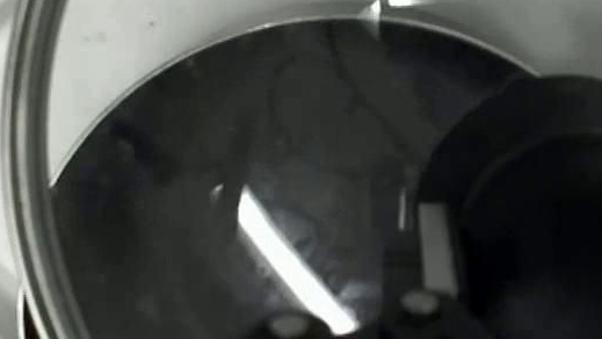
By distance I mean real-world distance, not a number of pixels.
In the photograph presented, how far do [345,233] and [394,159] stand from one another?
0.023 m

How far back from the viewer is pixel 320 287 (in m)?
0.222

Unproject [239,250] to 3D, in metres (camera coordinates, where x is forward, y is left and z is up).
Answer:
(0.226, 0.015, -0.021)

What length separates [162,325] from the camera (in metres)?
0.233

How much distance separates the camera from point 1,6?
15.90 inches

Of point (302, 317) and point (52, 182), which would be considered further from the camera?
point (52, 182)

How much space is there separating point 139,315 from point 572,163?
0.131 metres

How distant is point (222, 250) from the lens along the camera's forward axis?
0.227 meters

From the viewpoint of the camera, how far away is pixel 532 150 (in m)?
0.148

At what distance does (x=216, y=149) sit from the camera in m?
0.224

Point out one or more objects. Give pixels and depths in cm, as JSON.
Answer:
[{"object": "pot", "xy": [180, 210], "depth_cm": 22.8}]

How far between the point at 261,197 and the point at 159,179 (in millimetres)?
27

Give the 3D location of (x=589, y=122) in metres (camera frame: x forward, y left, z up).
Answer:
(0.150, -0.053, 0.009)

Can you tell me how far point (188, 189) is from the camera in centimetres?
22.7

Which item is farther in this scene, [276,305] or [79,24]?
[79,24]

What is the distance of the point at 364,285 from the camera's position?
0.220m

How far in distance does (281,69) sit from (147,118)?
1.47 inches
